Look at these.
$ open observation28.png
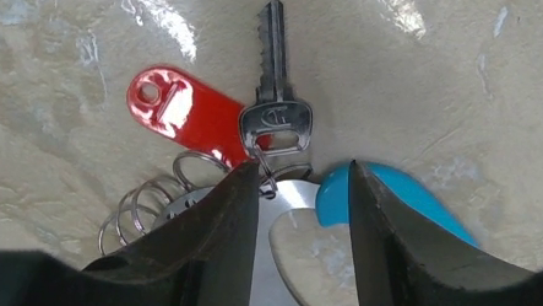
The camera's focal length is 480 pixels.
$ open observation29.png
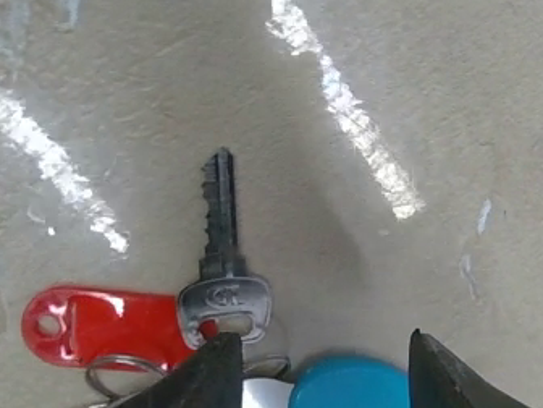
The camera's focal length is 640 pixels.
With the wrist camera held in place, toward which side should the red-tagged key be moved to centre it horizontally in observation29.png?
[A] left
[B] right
B

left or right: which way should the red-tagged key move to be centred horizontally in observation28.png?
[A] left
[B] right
B

